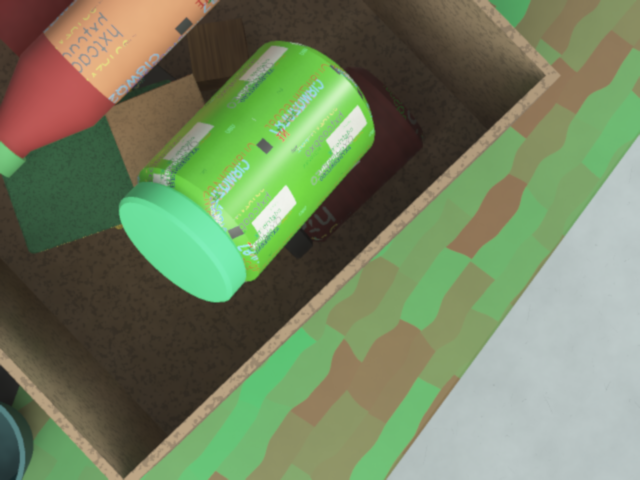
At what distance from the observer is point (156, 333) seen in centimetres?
88.6

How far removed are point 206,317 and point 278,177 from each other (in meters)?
0.240

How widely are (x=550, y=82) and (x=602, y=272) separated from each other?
109.8 centimetres

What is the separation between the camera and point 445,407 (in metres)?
1.730

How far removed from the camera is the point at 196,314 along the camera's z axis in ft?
2.909

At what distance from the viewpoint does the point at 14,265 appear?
2.915 feet

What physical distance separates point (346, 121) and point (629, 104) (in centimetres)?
28.3

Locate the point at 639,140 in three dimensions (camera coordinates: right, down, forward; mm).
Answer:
(412, -128, 1749)

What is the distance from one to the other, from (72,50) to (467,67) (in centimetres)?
23.3

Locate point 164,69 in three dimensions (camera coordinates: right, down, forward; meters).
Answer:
(-0.103, -0.113, 0.896)

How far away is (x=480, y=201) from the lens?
0.894 m

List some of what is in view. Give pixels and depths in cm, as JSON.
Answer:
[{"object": "block", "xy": [217, 52], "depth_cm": 86.0}]

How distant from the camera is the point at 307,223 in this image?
82.8cm

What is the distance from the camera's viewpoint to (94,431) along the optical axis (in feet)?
2.293

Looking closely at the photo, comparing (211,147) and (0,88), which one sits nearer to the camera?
(211,147)

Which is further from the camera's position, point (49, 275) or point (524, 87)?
point (49, 275)

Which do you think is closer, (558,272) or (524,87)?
(524,87)

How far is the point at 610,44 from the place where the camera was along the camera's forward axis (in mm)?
900
